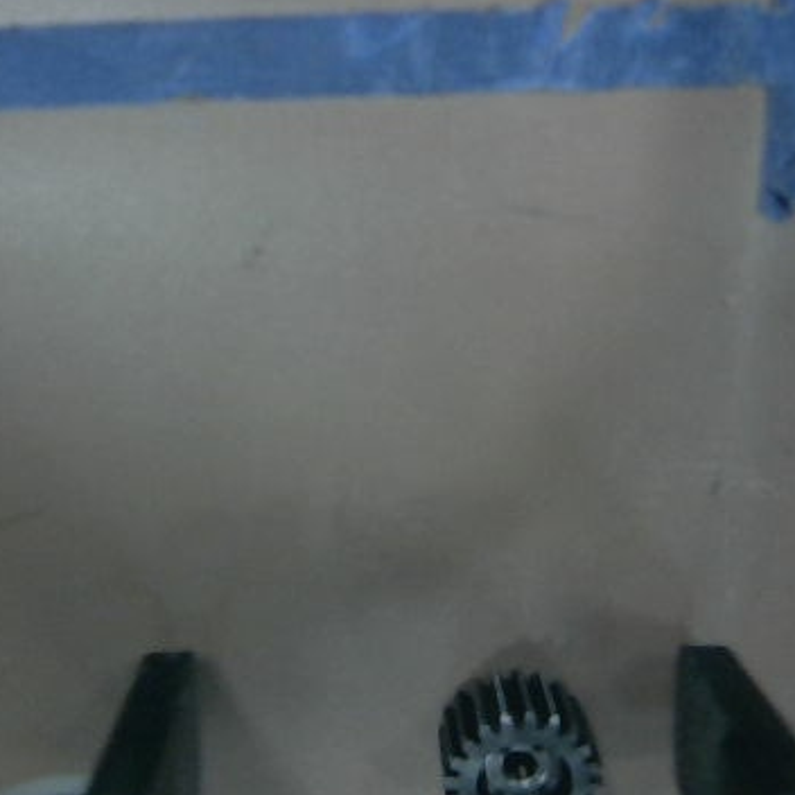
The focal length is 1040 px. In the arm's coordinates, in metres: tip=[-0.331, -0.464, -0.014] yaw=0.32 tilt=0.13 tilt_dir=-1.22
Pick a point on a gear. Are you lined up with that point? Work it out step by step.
Gear: at (518, 748)
Spot straight below the gripper: (432, 692)
Offset right in the image ≈ 0.010 m
Offset up in the image ≈ 0.002 m
Image right, in the arm's axes = (cos(yaw), sin(yaw)) = (cos(0.32), sin(0.32)) = (0.949, 0.315)
Image up, in the arm's axes = (-sin(yaw), cos(yaw)) = (-0.315, 0.949)
Move = offset right × image right + offset up × image up = 0.010 × (0.949, 0.315) + 0.002 × (-0.315, 0.949) = (0.009, 0.005) m
Target = tip + move = (-0.331, -0.464) + (0.009, 0.005) = (-0.322, -0.459) m
Length of the move = √(0.009² + 0.005²) = 0.010 m
Lined up (within 0.02 m)? 0.010 < 0.02, so yes
